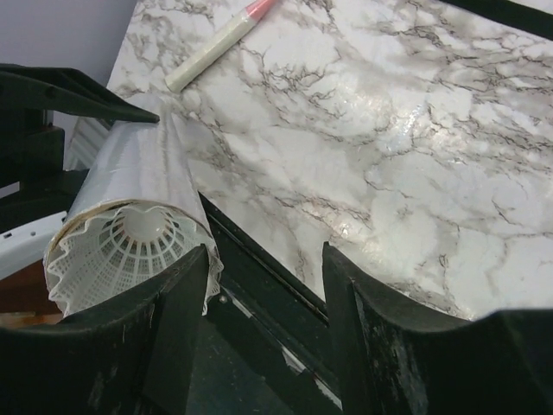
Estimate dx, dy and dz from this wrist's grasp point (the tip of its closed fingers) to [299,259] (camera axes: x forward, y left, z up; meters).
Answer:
(0.276, -0.032, -0.044)

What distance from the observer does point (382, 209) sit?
37.3 centimetres

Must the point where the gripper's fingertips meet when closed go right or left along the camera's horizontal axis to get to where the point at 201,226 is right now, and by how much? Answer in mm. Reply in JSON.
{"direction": "left", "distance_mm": 29}

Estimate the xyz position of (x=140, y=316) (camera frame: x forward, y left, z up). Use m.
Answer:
(0.077, 0.032, -0.025)

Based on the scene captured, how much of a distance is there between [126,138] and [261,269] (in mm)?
272

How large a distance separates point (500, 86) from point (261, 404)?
0.466 meters

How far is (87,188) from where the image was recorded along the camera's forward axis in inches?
6.44

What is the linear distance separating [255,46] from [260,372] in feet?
1.440

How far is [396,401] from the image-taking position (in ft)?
0.213

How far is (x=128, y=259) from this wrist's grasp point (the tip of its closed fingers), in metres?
0.072

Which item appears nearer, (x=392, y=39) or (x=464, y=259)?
(x=464, y=259)

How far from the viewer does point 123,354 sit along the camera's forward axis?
0.067 meters

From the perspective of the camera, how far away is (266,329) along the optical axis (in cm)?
45.0

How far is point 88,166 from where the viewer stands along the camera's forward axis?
25.86 inches

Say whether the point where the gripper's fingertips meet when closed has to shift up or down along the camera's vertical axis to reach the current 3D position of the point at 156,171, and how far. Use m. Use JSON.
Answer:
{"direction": "up", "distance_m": 0.040}

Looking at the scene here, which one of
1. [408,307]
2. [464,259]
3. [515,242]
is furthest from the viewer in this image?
[464,259]

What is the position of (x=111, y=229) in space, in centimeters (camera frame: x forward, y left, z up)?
(16.4, 8.1, -1.0)

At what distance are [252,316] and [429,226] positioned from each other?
0.256 metres

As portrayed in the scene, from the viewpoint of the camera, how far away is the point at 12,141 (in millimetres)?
241

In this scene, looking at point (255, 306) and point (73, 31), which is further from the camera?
point (73, 31)

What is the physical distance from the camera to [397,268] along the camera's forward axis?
36.5 cm

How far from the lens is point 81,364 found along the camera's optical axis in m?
0.054

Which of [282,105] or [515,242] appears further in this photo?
[282,105]

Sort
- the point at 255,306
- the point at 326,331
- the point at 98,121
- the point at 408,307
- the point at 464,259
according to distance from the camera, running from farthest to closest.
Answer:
the point at 98,121 > the point at 255,306 > the point at 326,331 > the point at 464,259 > the point at 408,307

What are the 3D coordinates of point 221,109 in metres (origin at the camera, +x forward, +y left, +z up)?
(0.485, 0.082, 0.143)

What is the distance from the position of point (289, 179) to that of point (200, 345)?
0.942 ft

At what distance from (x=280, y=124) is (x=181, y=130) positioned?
178 millimetres
